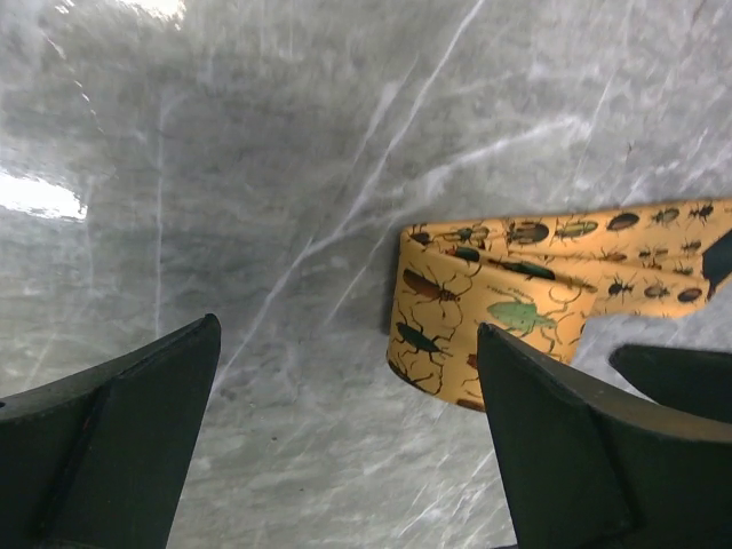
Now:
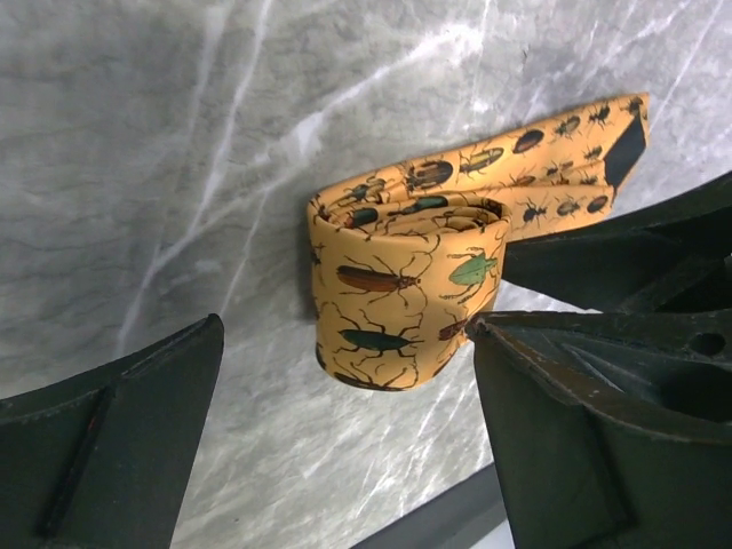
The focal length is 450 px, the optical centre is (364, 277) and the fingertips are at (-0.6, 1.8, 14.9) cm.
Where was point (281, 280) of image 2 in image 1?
[388, 290]
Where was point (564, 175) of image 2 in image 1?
[657, 260]
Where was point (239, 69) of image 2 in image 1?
[397, 125]
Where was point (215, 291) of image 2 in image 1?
[340, 284]
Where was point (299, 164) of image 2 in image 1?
[423, 201]
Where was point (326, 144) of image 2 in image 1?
[447, 190]
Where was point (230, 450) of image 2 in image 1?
[314, 422]
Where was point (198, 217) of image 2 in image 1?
[343, 225]
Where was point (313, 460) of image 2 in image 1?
[376, 460]
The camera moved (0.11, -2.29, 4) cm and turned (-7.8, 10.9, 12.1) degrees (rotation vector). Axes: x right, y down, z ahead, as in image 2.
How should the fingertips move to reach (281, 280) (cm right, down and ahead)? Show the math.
Match in image 1: (388, 290)
Lens distortion: small
Corrected for the turn = (388, 290) rotated by (7.8, -10.9, -12.1) degrees = (298, 232)
Disparity in y = 232 - 280 = -48 px
Pixels from centre = 232 - 277 = -45 px
Depth = (focal length * move down - pixels from centre * move ahead) / disparity = (450 * (-2.29) - (-45) * 4) / (-48) = (-1030.5 - (-180)) / (-48) = -850.5 / (-48) = 17.7 cm
Right of the camera = (x - centre x) * depth / focal length = (281 - 364) * 17.7 / 450 = -3.3 cm
Down from the camera = (y - centre y) * depth / focal length = (280 - 277) * 17.7 / 450 = 0.1 cm
Offset = (right, down, depth) - fingertips = (-3.3, 0.1, 17.7) - (-0.6, 1.8, 14.9) = (-2.7, -1.7, 2.8) cm
Is that point where the fingertips would close? no
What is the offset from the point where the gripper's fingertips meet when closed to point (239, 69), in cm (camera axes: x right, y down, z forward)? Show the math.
Match in image 1: (397, 125)
Lens distortion: small, but there's too little parallax to triangulate reliably
Depth by eye: about 13.2 cm
Right of the camera = (x - centre x) * depth / focal length = (239 - 364) * 13.2 / 450 = -3.7 cm
Down from the camera = (y - centre y) * depth / focal length = (69 - 277) * 13.2 / 450 = -6.1 cm
Offset = (right, down, depth) - fingertips = (-3.7, -6.1, 13.2) - (-0.6, 1.8, 14.9) = (-3.1, -7.9, -1.7) cm
Is that point where the fingertips would close? no
